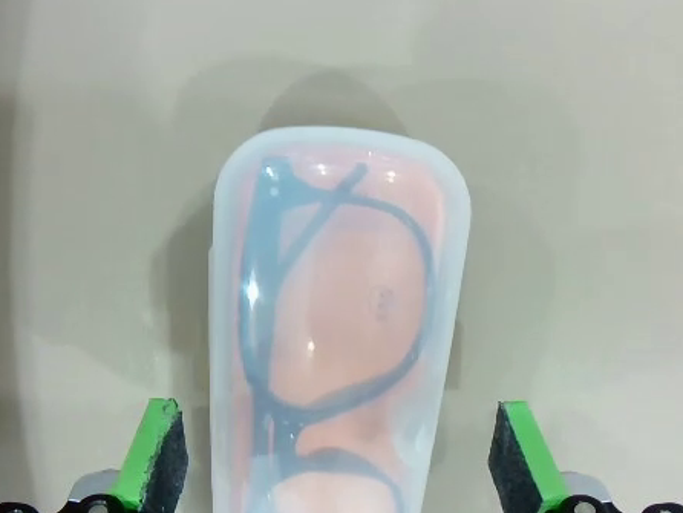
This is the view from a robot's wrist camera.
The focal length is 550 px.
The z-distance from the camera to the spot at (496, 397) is 6.6 inches.
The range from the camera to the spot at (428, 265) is 5.8 inches.
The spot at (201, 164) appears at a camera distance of 5.6 inches.
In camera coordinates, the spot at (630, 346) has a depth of 6.4 inches.
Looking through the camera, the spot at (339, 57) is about 5.4 inches away.
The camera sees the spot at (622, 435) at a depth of 6.8 inches.
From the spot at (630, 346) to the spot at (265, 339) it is 4.6 inches.
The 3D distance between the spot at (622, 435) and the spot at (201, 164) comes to 6.6 inches.
